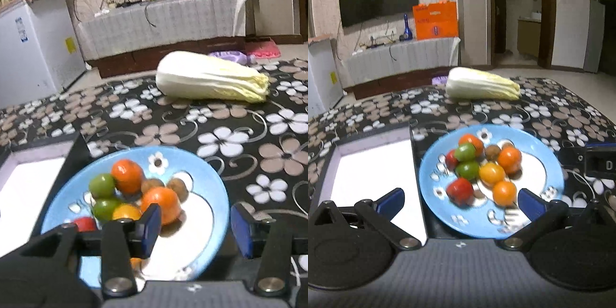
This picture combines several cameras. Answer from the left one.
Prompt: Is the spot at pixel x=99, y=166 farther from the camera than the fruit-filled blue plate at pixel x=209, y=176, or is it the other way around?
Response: The spot at pixel x=99, y=166 is deeper.

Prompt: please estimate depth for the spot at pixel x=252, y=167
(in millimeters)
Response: Roughly 302 mm.

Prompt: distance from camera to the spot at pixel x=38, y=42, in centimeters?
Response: I'd estimate 168.3 cm.

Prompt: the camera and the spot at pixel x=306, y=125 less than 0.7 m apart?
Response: yep

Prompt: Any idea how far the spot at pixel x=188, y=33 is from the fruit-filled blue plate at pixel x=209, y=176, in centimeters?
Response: Best guess: 161.6 cm.

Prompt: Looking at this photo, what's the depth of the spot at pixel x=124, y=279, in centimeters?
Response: Depth: 6.1 cm.

